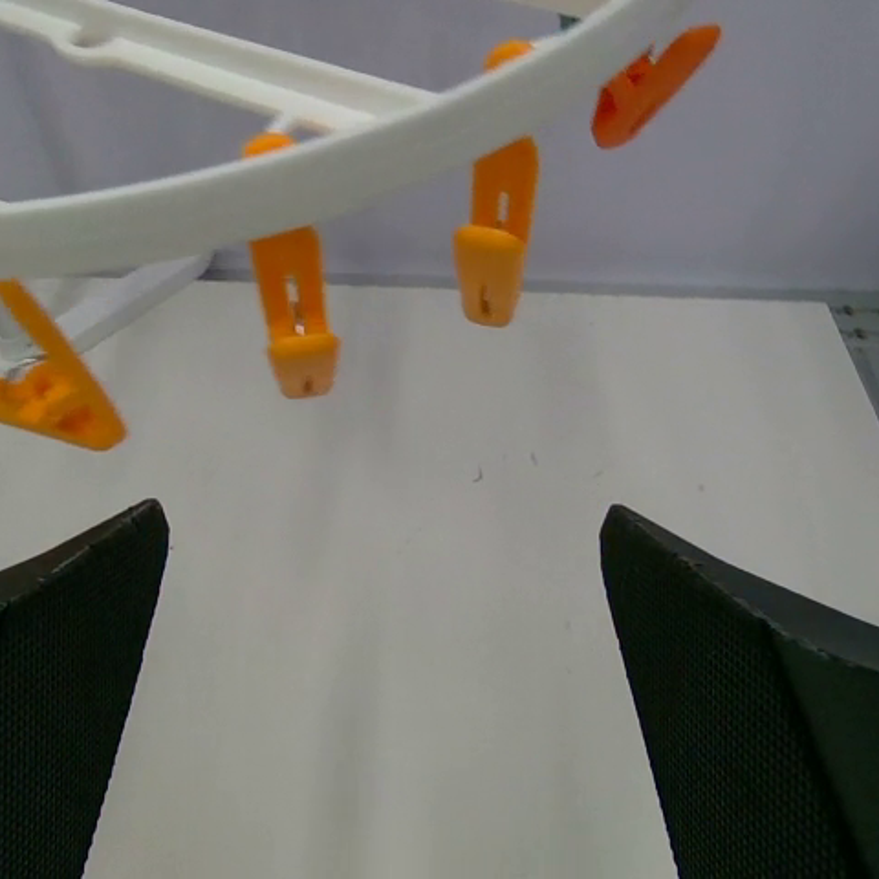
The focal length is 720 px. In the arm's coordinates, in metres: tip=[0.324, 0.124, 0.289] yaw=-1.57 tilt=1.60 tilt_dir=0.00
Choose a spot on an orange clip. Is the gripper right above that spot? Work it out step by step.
Orange clip: pixel (651, 83)
Where the gripper would land: (417, 839)
Error right in the image ~ 0.075 m
Error up in the image ~ 0.120 m
Image right, in the arm's axes = (cos(yaw), sin(yaw)) = (cos(-1.57), sin(-1.57)) = (0.001, -1.000)
Image up, in the arm's axes = (-sin(yaw), cos(yaw)) = (1.000, 0.001)
Move = error right * image right + error up * image up = 0.075 * (0.001, -1.000) + 0.120 * (1.000, 0.001) = (0.120, -0.075) m
Goal = tip + move = (0.324, 0.124) + (0.120, -0.075) = (0.444, 0.049) m
Distance to move = sqrt(0.120**2 + (-0.075)**2) = 0.142 m
Lined up (within 0.02 m)? 0.142 >= 0.02, so no
